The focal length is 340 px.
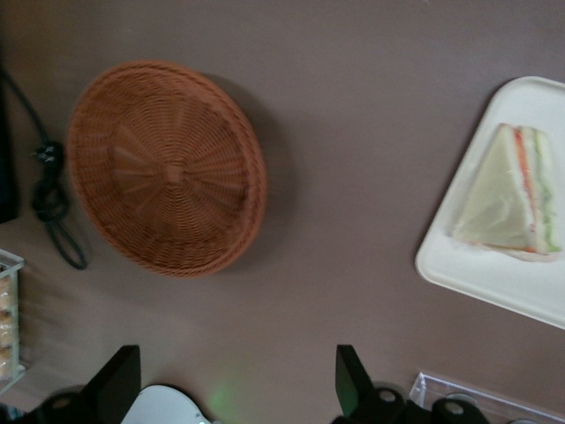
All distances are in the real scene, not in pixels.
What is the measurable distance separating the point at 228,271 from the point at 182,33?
342mm

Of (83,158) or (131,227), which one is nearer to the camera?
(83,158)

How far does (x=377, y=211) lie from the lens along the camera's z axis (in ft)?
1.49

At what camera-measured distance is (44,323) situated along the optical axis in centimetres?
69.4

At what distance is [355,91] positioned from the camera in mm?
411

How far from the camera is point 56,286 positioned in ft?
2.13

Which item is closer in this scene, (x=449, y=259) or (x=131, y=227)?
(x=449, y=259)

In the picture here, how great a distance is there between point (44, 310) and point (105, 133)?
427 millimetres

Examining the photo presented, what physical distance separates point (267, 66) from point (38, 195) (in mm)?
435

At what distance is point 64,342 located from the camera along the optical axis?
2.297 ft

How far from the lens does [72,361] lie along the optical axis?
71.4cm

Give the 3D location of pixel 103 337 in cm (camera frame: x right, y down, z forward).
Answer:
(-35.5, 23.8, 66.7)

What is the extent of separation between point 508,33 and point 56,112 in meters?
0.61

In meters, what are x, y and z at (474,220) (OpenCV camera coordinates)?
(0.235, 0.005, 0.421)

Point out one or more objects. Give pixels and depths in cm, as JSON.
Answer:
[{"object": "basket", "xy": [167, 168], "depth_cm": 48.9}]

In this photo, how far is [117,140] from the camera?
49.5 cm

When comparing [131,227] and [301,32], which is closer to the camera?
[301,32]

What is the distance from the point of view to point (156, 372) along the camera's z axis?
66.4 centimetres
